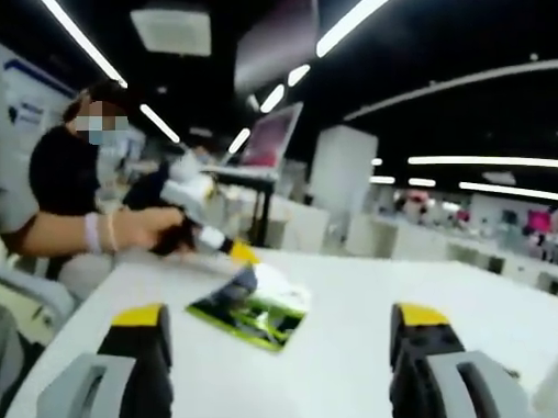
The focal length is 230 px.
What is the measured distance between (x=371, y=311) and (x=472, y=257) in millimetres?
2920

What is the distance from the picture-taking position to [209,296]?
0.28 metres

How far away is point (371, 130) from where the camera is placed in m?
4.71

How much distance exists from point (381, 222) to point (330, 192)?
57.69 inches

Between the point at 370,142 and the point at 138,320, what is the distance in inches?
209.69

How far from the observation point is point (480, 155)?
3.42m

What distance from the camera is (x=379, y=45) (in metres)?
2.13

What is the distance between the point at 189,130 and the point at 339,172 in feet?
10.79

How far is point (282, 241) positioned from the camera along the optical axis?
207.1cm

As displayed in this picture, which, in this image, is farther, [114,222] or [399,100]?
[399,100]

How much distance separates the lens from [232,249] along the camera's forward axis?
0.34 metres

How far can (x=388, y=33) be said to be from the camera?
6.070 feet

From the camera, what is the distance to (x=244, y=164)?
0.93 metres

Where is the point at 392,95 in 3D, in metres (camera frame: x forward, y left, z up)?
(3.016, -1.763, 1.758)

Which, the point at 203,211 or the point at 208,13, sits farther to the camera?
the point at 208,13

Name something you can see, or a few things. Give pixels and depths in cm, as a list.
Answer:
- sachet [253, 311]: 27.0 cm

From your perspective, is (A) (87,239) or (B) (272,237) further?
(B) (272,237)

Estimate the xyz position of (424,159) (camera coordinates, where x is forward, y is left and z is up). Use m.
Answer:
(4.647, -3.421, 1.156)
